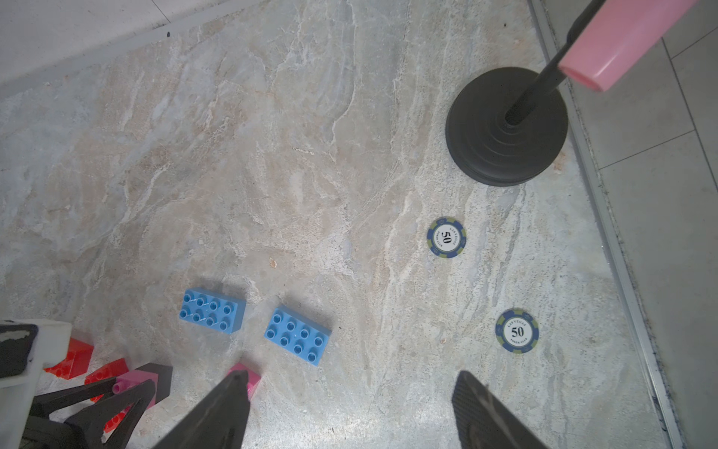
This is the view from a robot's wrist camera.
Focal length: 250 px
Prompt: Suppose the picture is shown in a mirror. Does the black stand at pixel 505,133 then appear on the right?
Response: no

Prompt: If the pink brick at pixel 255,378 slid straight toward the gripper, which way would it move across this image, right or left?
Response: right

